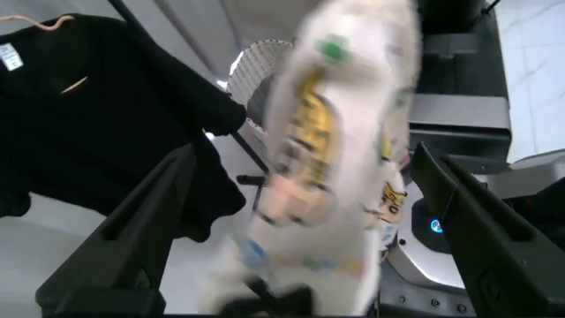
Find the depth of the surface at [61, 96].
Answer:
Around 17.0 inches
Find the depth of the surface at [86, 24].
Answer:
Around 15.6 inches
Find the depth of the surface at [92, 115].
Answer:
Around 18.4 inches
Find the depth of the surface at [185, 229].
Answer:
Around 32.6 inches
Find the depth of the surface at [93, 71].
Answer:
Around 16.8 inches
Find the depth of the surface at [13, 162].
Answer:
Around 19.2 inches
